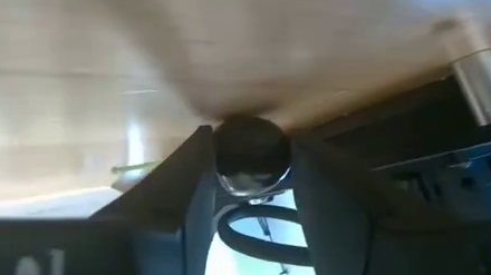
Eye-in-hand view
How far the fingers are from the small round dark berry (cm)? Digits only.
0.5
